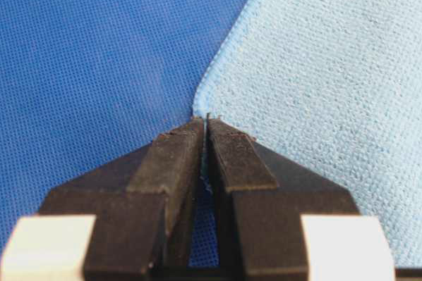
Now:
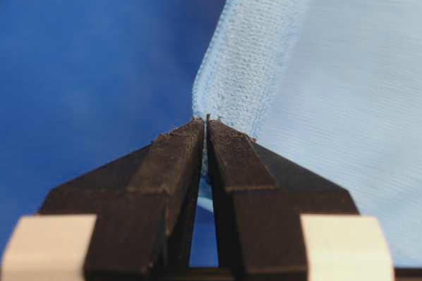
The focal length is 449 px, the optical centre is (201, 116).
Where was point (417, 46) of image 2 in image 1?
out of view
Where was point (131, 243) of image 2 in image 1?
on the gripper
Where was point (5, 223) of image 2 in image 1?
[6, 227]
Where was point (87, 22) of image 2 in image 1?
out of view
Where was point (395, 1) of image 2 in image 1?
out of view
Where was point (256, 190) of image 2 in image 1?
on the gripper
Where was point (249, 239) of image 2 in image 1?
on the gripper
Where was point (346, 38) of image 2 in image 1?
out of view
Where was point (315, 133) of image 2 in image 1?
out of view
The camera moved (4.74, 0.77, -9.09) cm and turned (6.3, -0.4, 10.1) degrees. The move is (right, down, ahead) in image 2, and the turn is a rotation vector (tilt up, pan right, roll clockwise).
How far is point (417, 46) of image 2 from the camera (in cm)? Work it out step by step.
Same point in image 1: out of view, so can't triangulate
Depth ≈ 22.7 cm
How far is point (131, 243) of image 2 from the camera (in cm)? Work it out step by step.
Same point in image 1: it moves with the camera, so can't triangulate
Depth ≈ 7.3 cm
